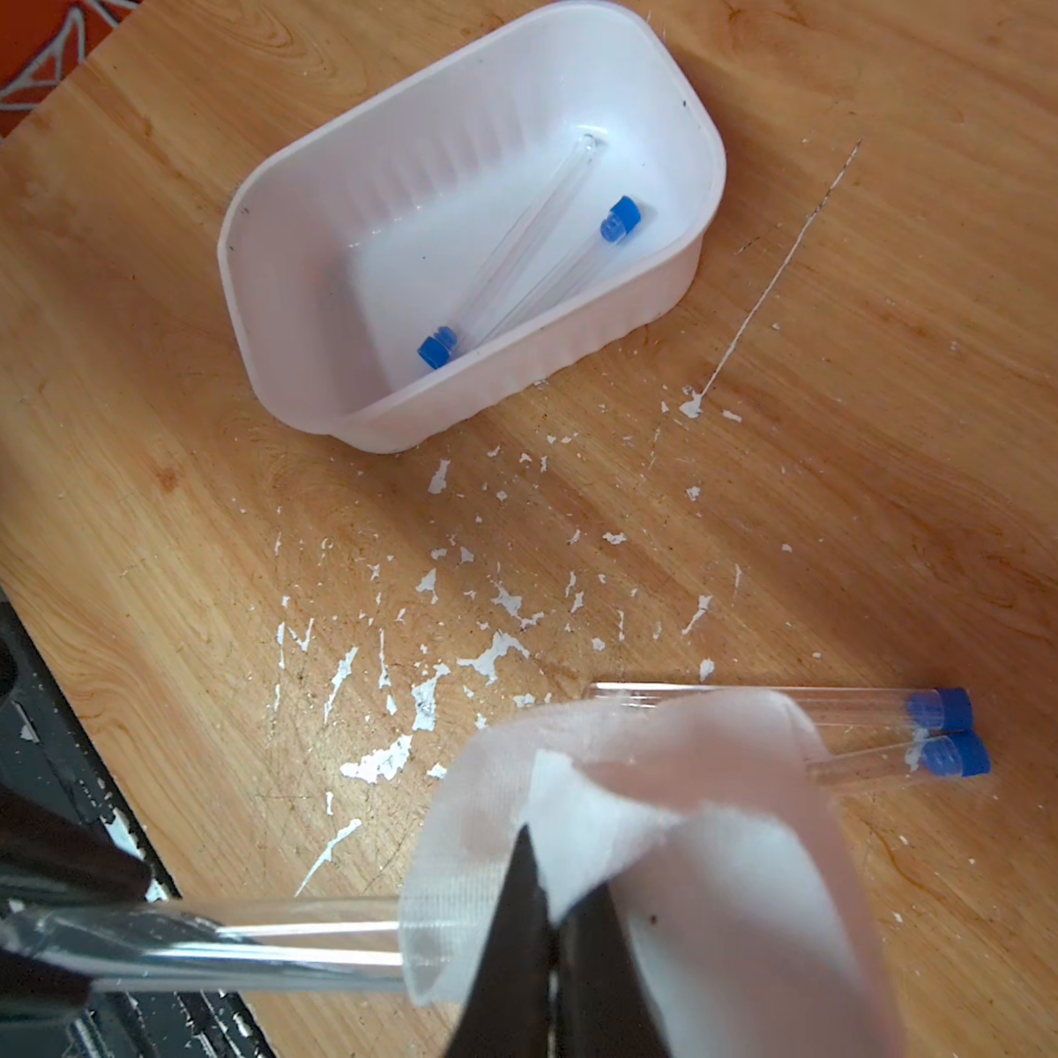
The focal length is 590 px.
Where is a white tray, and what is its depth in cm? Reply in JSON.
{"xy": [364, 226], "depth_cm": 36.8}
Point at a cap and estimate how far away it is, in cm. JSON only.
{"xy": [622, 218], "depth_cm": 33.0}
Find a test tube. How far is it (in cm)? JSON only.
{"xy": [481, 306], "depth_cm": 34.6}
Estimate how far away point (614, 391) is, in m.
0.322
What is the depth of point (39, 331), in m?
0.416
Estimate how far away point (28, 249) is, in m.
0.439
